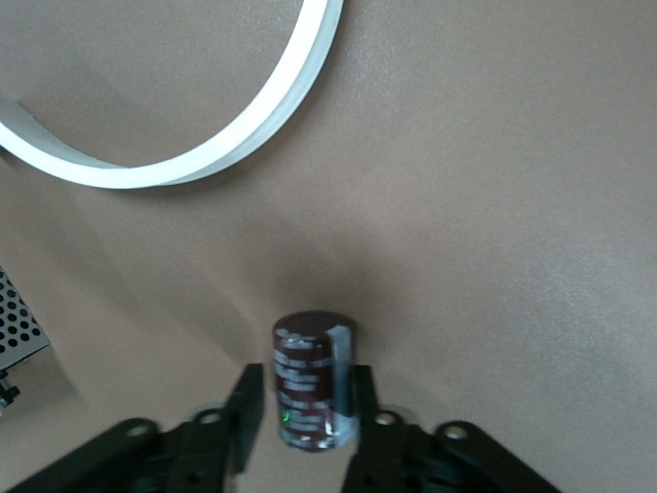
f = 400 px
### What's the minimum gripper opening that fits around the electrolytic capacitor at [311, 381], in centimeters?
2.9 centimeters

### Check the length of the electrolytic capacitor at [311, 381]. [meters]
0.052 meters

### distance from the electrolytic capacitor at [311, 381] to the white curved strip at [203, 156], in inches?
3.5 inches

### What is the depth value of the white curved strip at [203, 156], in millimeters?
136 millimeters

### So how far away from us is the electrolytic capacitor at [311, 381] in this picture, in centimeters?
14.4 centimeters

